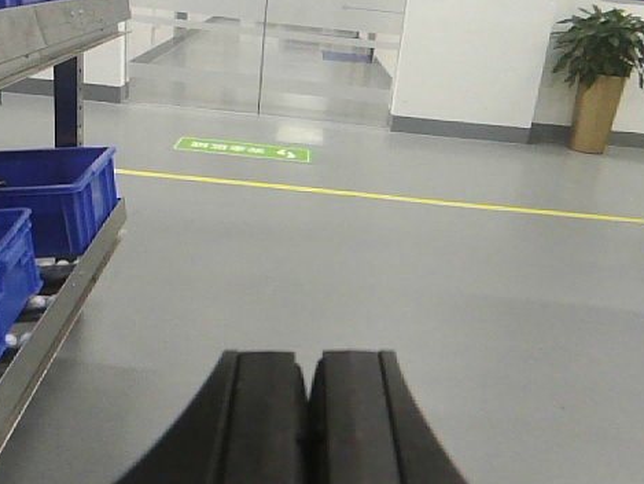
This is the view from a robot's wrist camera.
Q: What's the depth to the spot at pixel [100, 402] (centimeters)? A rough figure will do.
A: 157 cm
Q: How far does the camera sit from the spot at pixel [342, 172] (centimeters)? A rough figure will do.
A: 351 cm
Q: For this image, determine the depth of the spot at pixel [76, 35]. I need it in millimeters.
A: 1206 mm
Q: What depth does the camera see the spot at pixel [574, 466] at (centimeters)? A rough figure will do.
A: 157 cm
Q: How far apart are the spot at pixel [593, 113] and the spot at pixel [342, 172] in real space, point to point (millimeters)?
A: 1993 mm
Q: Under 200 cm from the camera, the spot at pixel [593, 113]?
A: no
